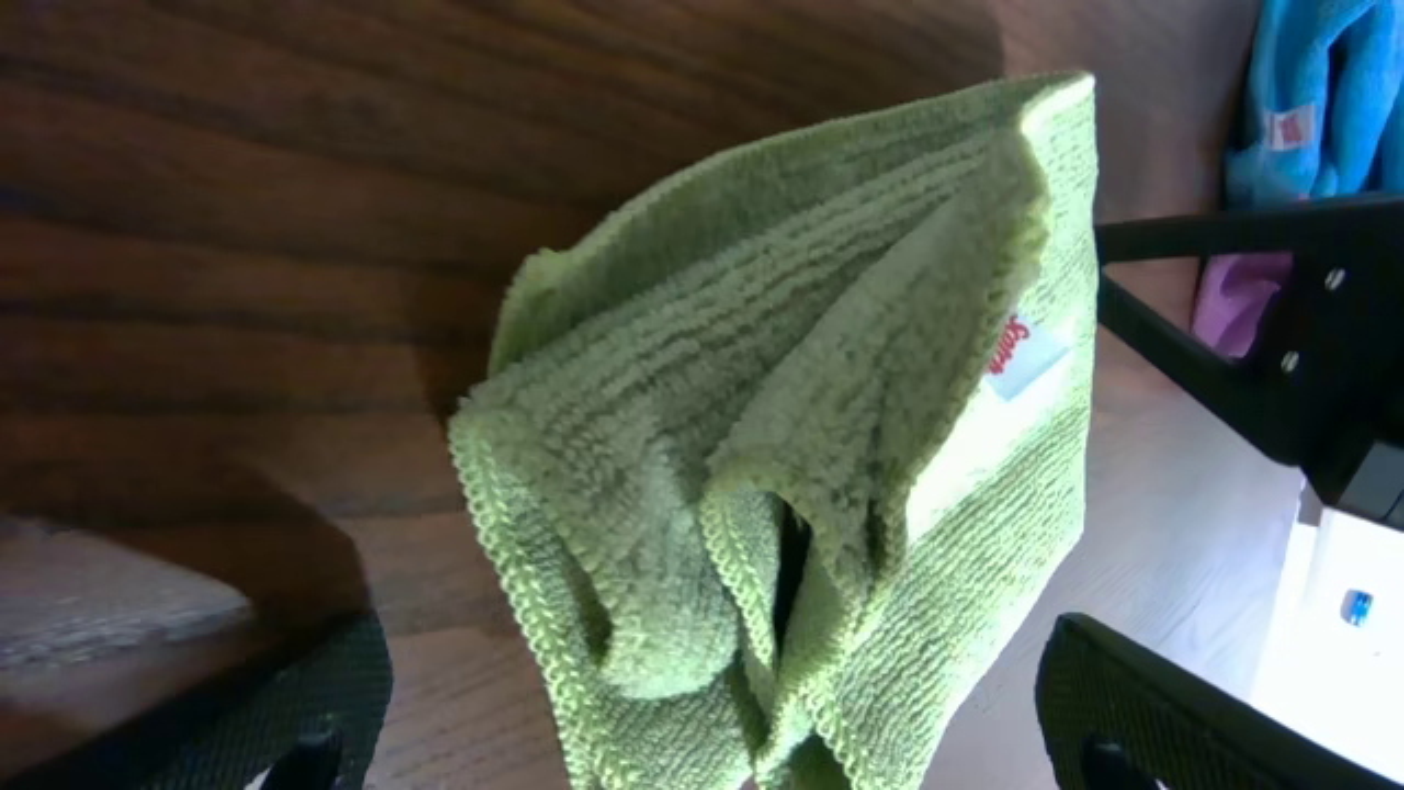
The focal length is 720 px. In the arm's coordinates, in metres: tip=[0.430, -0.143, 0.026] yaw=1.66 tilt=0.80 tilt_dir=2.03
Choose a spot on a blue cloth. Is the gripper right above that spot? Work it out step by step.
Blue cloth: pixel (1328, 40)
Going straight down, the gripper lands at: (673, 633)
Gap right in the image ≈ 0.409 m
Gap up in the image ≈ 0.158 m
Image right, in the arm's axes = (cos(yaw), sin(yaw)) = (cos(1.66), sin(1.66)) = (-0.089, 0.996)
Image up, in the arm's axes = (-sin(yaw), cos(yaw)) = (-0.996, -0.089)
Move = gap right × image right + gap up × image up = 0.409 × (-0.089, 0.996) + 0.158 × (-0.996, -0.089) = (-0.194, 0.393) m
Goal = tip + move = (0.430, -0.143) + (-0.194, 0.393) = (0.236, 0.250) m
Distance to move = √((-0.194)² + 0.393²) = 0.438 m
Lined up (within 0.02 m)? 0.438 ≥ 0.02, so no
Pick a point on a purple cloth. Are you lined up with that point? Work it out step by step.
Purple cloth: pixel (1244, 277)
Going straight down, the gripper lands at: (673, 633)
Gap right in the image ≈ 0.369 m
Gap up in the image ≈ 0.045 m
Image right, in the arm's axes = (cos(yaw), sin(yaw)) = (cos(1.66), sin(1.66)) = (-0.089, 0.996)
Image up, in the arm's axes = (-sin(yaw), cos(yaw)) = (-0.996, -0.089)
Move = gap right × image right + gap up × image up = 0.369 × (-0.089, 0.996) + 0.045 × (-0.996, -0.089) = (-0.078, 0.364) m
Goal = tip + move = (0.430, -0.143) + (-0.078, 0.364) = (0.352, 0.221) m
Distance to move = √((-0.078)² + 0.364²) = 0.372 m
Lined up (within 0.02 m)? 0.372 ≥ 0.02, so no
